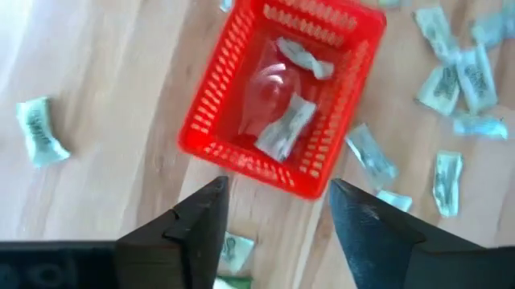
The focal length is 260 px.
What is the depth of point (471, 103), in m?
0.25
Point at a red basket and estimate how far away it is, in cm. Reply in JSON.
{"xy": [336, 27], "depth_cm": 22.3}
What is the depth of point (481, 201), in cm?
25.7
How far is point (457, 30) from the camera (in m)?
0.26
